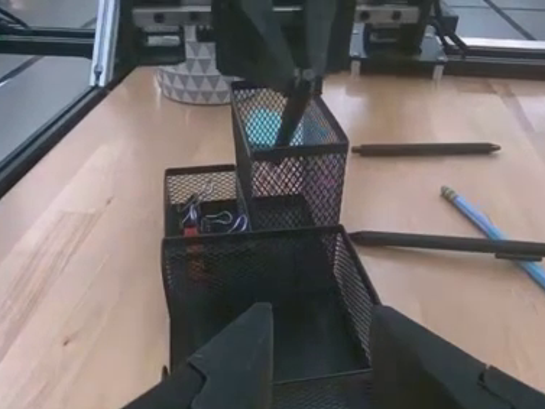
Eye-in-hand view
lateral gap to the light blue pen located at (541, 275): right 0.16 metres
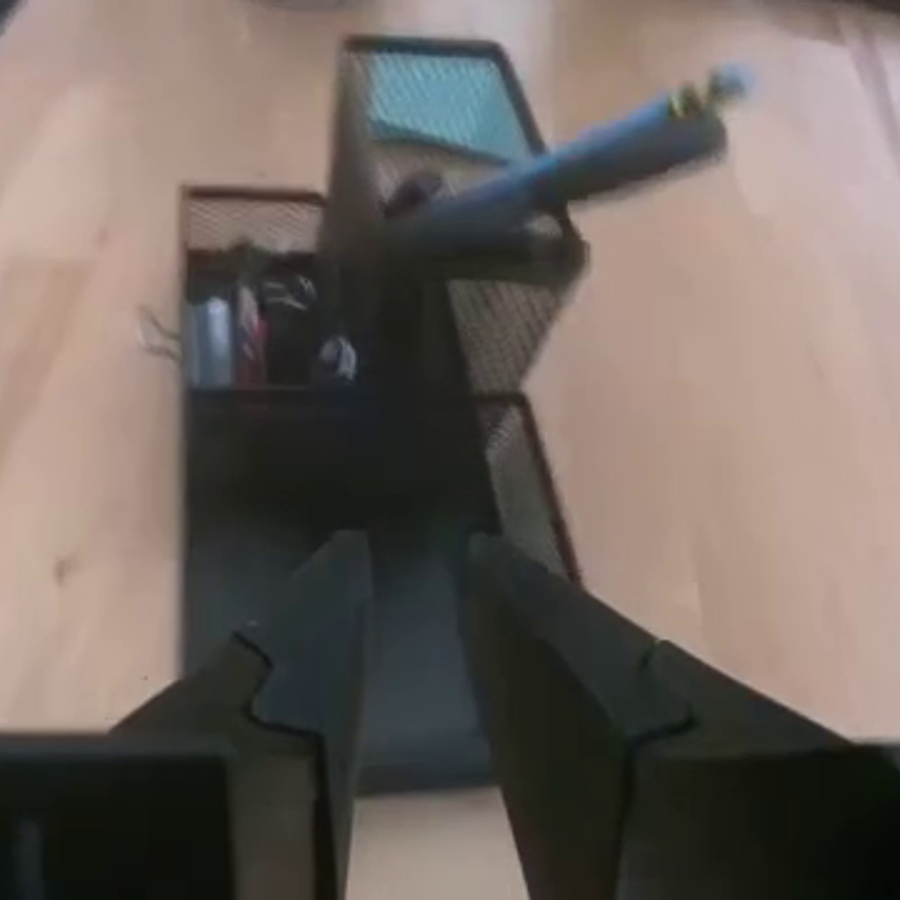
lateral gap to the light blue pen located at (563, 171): right 0.04 metres
